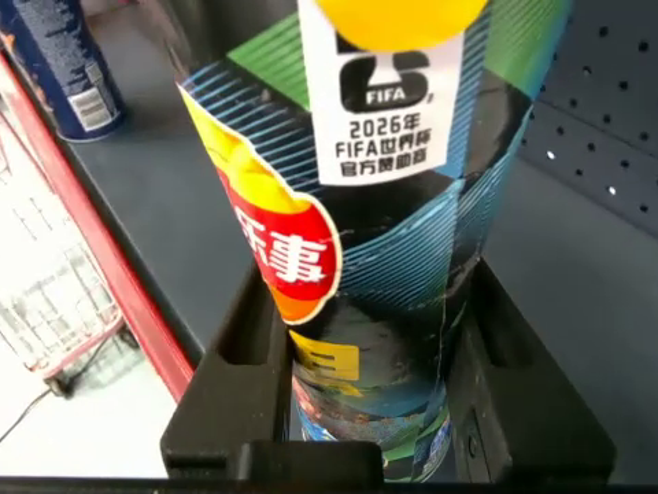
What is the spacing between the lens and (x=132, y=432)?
110.9cm

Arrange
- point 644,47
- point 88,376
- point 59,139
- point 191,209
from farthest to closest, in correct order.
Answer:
point 88,376, point 59,139, point 191,209, point 644,47

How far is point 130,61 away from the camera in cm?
52.4

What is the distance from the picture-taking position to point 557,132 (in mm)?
339

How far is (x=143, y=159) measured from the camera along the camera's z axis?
395 mm

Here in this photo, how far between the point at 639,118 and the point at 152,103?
409mm

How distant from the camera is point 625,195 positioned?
0.320 m

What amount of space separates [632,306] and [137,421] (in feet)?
3.763

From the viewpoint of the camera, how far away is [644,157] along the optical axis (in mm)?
298

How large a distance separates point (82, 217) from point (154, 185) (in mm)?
59

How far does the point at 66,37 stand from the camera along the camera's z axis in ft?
1.144

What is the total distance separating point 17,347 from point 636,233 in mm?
1466

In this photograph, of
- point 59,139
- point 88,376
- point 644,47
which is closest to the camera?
point 644,47

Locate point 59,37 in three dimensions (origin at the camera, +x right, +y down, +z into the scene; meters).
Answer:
(-0.205, -0.159, 0.345)

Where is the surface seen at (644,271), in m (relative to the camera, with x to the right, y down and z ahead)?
(0.212, 0.016, 0.305)

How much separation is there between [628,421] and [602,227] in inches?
5.67

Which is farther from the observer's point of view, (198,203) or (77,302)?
(77,302)

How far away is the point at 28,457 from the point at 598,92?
134.8cm

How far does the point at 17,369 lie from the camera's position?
124.3 cm

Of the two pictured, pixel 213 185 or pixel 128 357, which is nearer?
pixel 213 185

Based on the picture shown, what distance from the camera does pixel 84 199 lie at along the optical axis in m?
0.367

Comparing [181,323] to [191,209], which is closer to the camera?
[181,323]

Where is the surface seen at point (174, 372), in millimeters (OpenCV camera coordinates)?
(-90, 74, 267)
